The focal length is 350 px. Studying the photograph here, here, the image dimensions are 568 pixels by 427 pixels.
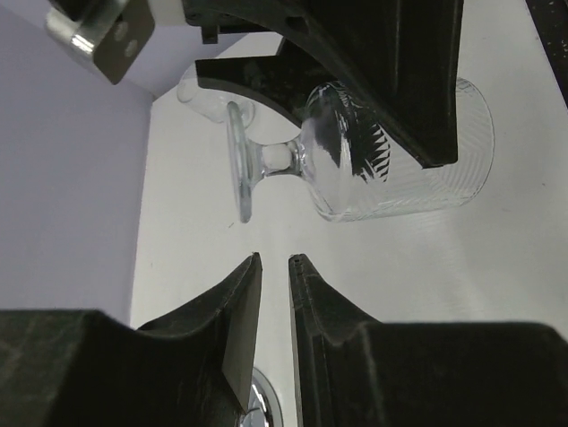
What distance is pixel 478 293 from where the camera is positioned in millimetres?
322

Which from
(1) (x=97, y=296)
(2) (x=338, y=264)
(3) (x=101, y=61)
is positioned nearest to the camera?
(3) (x=101, y=61)

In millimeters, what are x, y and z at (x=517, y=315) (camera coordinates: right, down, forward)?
(204, 89, 300)

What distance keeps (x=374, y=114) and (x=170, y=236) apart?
1.876 ft

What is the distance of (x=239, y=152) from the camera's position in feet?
0.53

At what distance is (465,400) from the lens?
0.04m

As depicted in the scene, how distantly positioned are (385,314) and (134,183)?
23.79 inches

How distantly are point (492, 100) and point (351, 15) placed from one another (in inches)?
12.09

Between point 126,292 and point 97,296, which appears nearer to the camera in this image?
point 97,296

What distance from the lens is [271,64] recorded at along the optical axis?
0.20 metres

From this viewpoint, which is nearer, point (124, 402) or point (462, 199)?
point (124, 402)

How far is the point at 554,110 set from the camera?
325 mm

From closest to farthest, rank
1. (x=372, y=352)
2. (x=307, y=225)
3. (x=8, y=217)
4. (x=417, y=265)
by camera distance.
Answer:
(x=372, y=352) → (x=417, y=265) → (x=307, y=225) → (x=8, y=217)

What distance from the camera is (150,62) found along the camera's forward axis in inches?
29.96

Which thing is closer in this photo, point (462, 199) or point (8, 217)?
point (462, 199)

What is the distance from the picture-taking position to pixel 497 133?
13.78 inches

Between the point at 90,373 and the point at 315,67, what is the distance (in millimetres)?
204

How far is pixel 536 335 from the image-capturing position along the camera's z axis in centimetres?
4.1

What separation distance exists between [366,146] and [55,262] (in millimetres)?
620

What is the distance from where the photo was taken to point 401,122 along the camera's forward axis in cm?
13.5

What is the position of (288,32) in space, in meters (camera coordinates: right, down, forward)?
(0.002, -0.067, 0.131)

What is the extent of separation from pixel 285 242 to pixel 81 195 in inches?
16.79

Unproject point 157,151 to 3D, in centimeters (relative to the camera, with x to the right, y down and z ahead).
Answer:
(-27.5, -13.5, 76.3)
